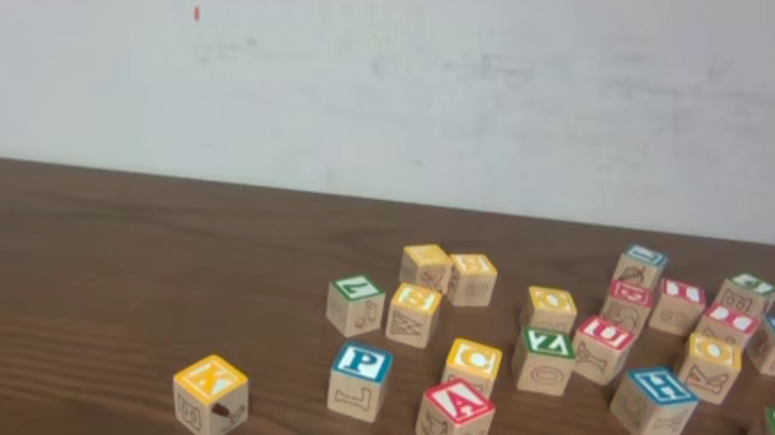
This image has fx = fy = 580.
The wooden cube at (209, 384) gets reached by a sideways scan starting at the image centre if the scan goes which way, left or right?

left

Looking at the front of a transparency of this image, is the wooden cube at (209, 384) on the right or left of the blue-faced cube at (361, 365)?

left

